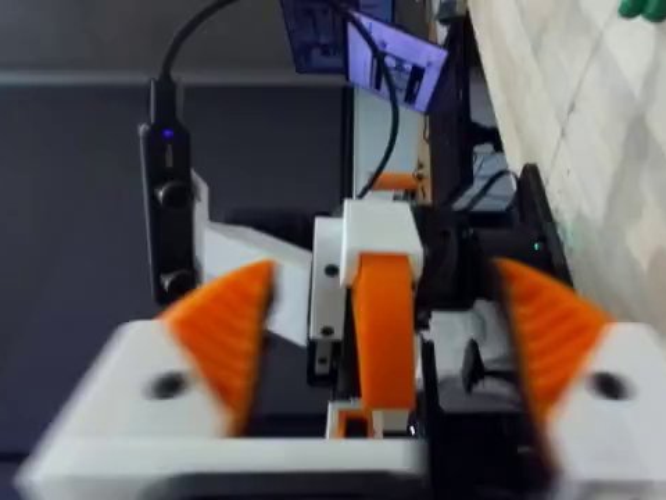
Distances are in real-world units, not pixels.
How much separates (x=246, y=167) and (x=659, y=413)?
4080mm

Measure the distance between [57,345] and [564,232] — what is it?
3.360 meters

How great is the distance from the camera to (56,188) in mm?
3962

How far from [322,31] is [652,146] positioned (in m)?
2.032

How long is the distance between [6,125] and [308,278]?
4.954 m

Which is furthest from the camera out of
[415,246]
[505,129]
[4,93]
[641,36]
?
[4,93]

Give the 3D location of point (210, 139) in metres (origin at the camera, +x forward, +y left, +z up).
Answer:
(4.264, 0.999, 0.908)

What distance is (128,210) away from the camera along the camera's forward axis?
150.77 inches

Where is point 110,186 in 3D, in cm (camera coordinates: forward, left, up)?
(396.2, 165.7, 47.5)

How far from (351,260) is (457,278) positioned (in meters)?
0.220

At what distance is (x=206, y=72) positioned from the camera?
4773mm

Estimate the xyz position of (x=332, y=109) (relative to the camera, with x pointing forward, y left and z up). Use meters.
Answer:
(4.459, 0.002, 1.239)

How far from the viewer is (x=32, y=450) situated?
2.816 metres

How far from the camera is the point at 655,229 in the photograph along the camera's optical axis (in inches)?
11.49

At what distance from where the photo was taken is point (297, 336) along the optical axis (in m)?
0.345

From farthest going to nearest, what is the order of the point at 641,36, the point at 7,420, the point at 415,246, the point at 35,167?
the point at 35,167
the point at 7,420
the point at 641,36
the point at 415,246

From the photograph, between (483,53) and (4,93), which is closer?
(483,53)

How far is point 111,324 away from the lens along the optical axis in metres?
3.267

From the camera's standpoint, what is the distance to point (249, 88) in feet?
15.354

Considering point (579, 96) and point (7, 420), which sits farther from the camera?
point (7, 420)

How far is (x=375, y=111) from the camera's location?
3.954m

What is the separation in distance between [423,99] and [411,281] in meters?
1.095

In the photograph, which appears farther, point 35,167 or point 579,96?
point 35,167
